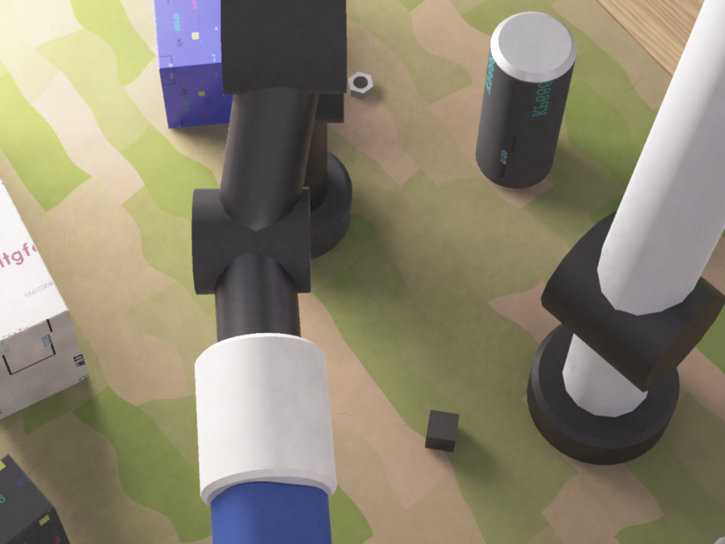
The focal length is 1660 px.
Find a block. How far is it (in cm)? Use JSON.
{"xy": [442, 431], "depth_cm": 101.9}
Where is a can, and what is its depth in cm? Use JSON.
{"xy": [524, 99], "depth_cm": 102.5}
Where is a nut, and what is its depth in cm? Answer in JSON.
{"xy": [360, 79], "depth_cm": 115.9}
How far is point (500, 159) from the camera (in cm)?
109.1
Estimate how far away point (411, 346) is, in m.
1.067
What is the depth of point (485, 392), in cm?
105.2
